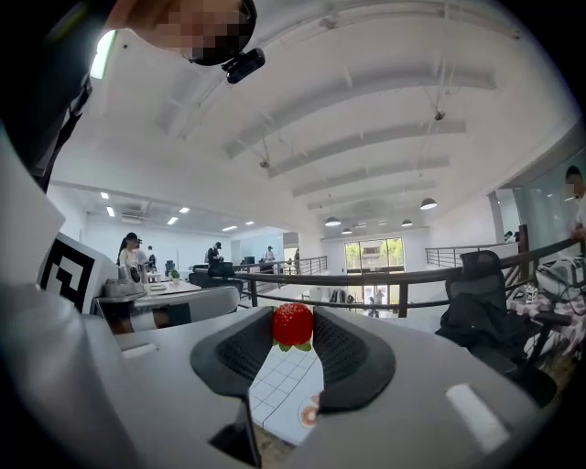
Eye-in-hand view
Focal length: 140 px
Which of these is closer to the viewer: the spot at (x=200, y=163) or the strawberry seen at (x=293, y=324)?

The strawberry seen at (x=293, y=324)

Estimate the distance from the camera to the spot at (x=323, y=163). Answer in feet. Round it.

Around 12 feet

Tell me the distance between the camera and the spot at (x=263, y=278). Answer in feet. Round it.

Around 4 feet

